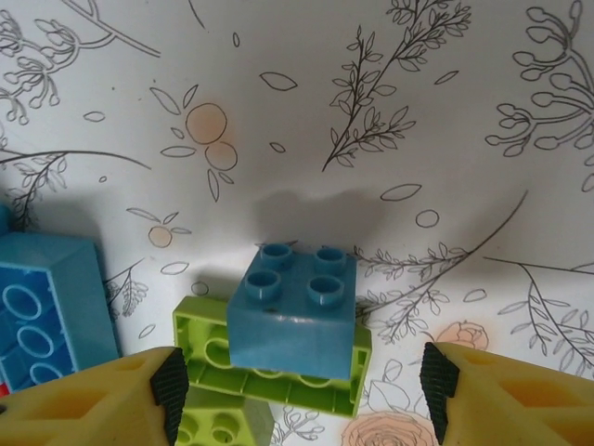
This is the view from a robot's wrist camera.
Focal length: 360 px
- Suppose a cable pulls the small blue brick at (295, 316) and the upturned lime brick at (278, 381) toward the lens at the same speed. Does the upturned lime brick at (278, 381) arrive first?
- No
- A rangefinder aimed at the small blue brick at (295, 316) accidentally measured the upturned lime brick at (278, 381) instead. Is the resulting reading for the small blue brick at (295, 316) too low or too high?
- Too high
